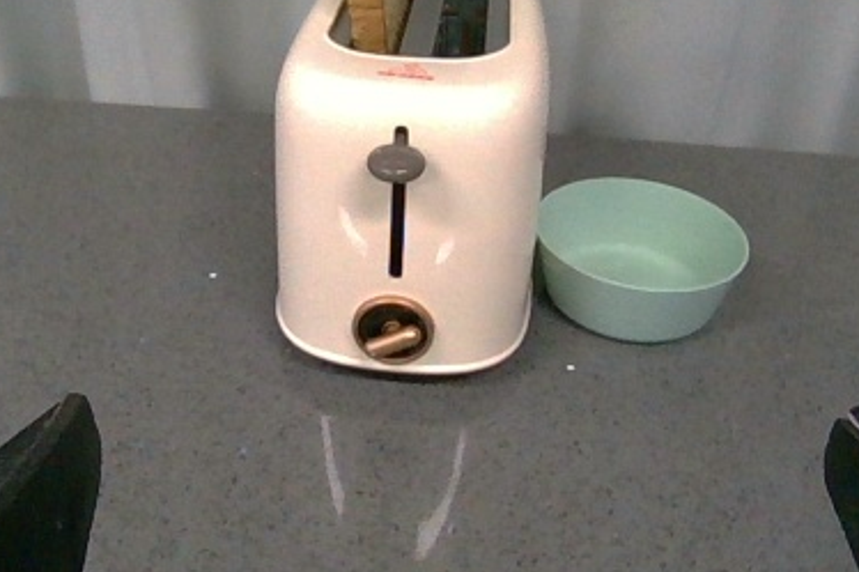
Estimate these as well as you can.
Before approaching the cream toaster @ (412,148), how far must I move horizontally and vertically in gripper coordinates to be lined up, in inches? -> 0.3 inches right, 3.4 inches down
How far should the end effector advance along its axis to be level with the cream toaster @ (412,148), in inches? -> 10.5 inches
